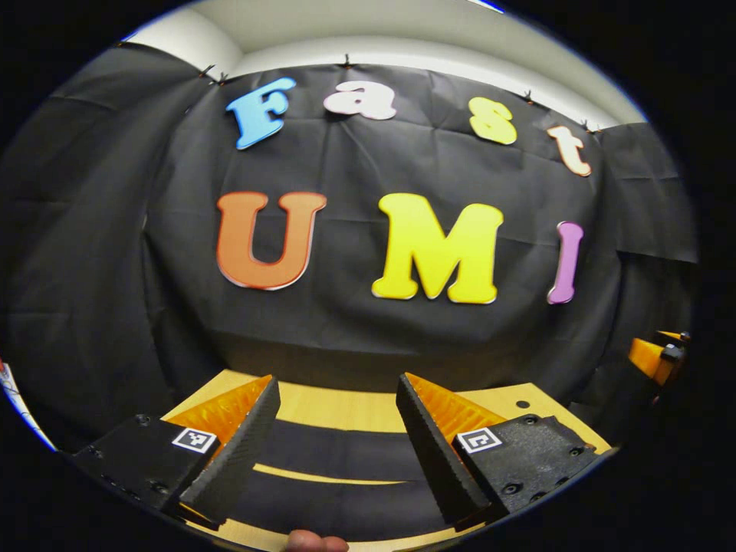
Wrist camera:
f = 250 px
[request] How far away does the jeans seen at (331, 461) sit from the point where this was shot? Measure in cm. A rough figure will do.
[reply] Roughly 32 centimeters
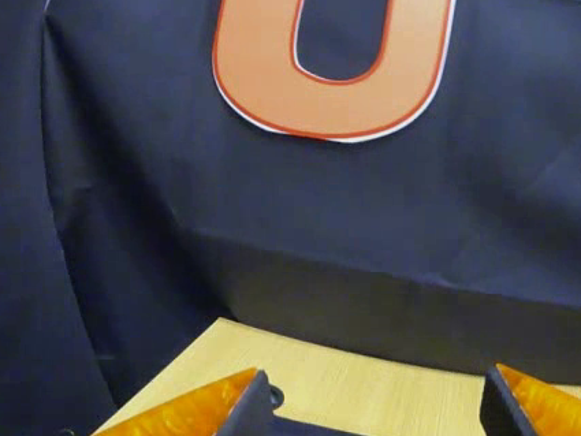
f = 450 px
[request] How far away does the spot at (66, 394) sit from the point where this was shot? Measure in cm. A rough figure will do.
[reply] Roughly 65 centimeters
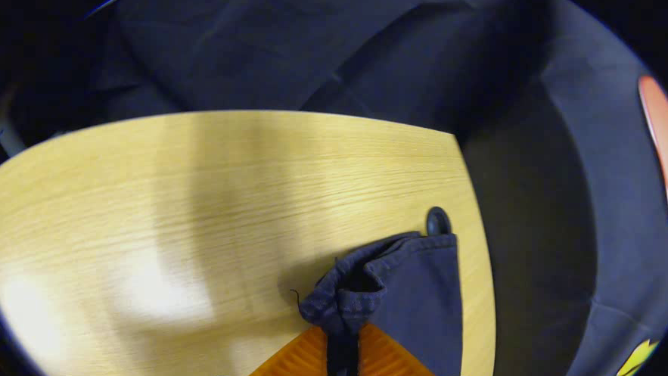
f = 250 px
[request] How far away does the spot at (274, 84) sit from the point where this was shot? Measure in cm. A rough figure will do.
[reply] Roughly 47 centimeters
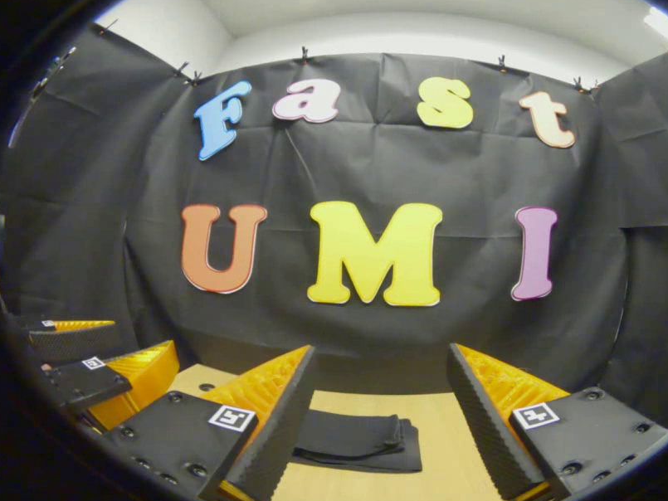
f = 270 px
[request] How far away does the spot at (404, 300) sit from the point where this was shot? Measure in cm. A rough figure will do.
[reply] Roughly 65 centimeters
